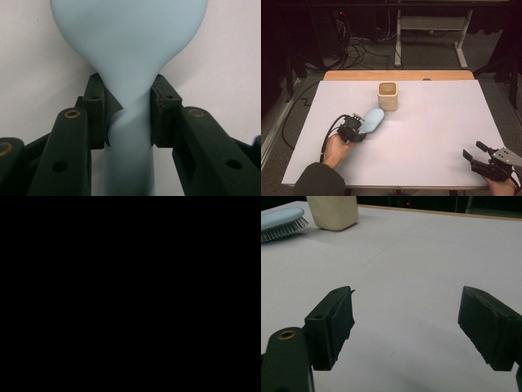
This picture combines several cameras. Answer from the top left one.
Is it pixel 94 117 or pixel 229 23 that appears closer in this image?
pixel 94 117

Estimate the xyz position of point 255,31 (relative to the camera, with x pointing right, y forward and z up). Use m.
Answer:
(0.084, 0.127, 0.045)

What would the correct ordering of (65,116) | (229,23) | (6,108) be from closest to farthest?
(65,116) → (6,108) → (229,23)

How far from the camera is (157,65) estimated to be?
8.3 cm

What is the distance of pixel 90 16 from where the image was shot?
6.9cm

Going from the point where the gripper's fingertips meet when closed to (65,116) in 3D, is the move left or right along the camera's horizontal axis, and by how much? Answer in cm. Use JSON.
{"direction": "left", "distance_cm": 2.3}

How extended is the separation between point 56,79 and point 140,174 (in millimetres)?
74

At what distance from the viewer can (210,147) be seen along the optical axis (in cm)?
5.9

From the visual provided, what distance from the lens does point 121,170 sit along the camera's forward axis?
0.08m

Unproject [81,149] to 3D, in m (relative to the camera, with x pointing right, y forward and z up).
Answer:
(-0.015, 0.055, -0.016)

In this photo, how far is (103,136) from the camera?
8.1 centimetres

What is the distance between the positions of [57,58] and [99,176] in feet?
0.26

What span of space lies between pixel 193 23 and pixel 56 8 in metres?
0.06

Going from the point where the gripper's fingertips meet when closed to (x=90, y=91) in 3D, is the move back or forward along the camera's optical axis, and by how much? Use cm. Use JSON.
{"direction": "back", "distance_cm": 2.4}

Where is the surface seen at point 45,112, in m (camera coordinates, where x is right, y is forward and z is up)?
(-0.053, 0.106, -0.009)

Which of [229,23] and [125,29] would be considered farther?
[229,23]

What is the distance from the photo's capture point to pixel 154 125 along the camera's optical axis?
3.37 inches

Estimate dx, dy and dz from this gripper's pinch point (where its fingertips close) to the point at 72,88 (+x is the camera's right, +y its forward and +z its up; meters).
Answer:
(-0.033, 0.001, 0.001)

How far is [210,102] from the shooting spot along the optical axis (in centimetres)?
11.9

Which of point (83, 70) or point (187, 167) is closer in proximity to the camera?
point (187, 167)

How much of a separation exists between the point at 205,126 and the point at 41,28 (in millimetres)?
109

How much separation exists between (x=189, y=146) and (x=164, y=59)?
0.128ft

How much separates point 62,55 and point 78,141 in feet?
0.23

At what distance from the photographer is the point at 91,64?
0.09 m

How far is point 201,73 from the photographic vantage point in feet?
0.39

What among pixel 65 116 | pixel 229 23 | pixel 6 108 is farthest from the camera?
pixel 229 23

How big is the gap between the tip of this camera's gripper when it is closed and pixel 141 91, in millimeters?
22
